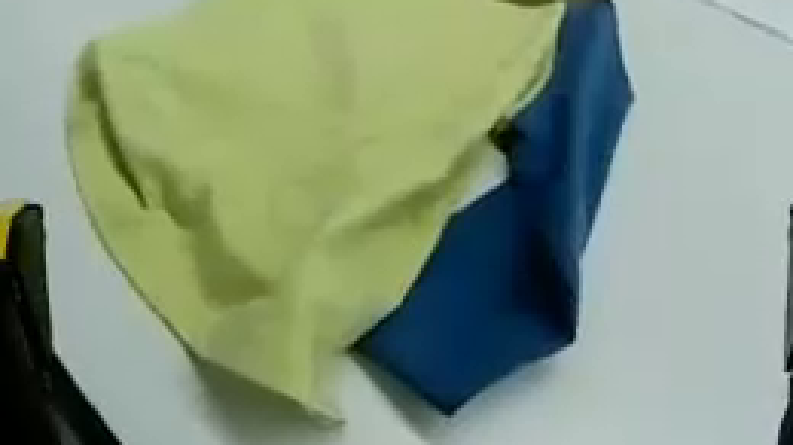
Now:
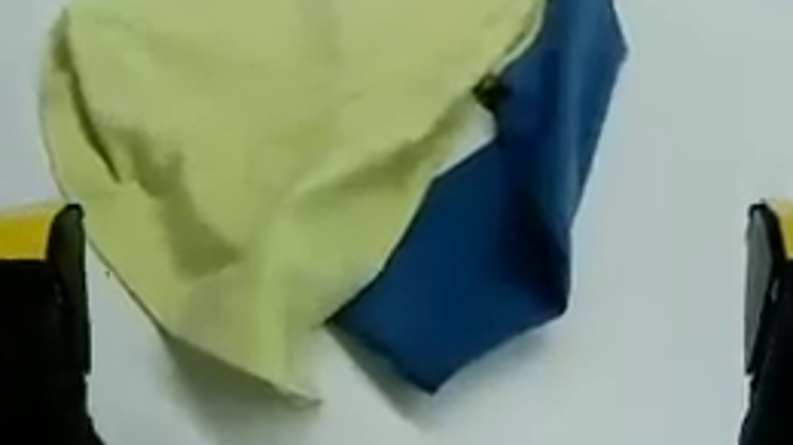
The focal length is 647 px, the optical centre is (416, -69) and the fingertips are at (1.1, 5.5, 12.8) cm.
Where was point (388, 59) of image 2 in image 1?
[405, 103]
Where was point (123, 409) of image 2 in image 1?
[151, 427]
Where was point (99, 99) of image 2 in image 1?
[126, 128]
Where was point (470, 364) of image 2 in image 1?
[485, 390]
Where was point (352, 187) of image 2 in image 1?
[374, 224]
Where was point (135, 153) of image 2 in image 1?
[164, 184]
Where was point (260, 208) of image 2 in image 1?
[289, 245]
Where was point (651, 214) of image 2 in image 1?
[656, 253]
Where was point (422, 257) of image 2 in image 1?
[439, 290]
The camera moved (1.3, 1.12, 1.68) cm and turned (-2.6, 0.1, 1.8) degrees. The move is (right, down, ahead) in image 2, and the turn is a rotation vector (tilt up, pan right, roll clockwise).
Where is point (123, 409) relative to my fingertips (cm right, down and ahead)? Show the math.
Match in image 1: (151, 427)
Lens distortion: too large to triangulate
Depth: about 18.4 cm
Right of the camera: about -11.6 cm
Down from the camera: about 19.0 cm
Offset = (right, down, depth) - fingertips = (-11.6, 19.0, 18.4) - (1.1, 5.5, 12.8) = (-12.7, 13.5, 5.6) cm
If I closed now, would that point be between the fingertips? no
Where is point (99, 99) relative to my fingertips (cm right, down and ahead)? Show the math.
Match in image 1: (126, 128)
Lens distortion: too large to triangulate
Depth: about 31.4 cm
Right of the camera: about -17.3 cm
Down from the camera: about 9.1 cm
Offset = (right, down, depth) - fingertips = (-17.3, 9.1, 31.4) - (1.1, 5.5, 12.8) = (-18.4, 3.6, 18.6) cm
If I closed now, would that point be between the fingertips? no
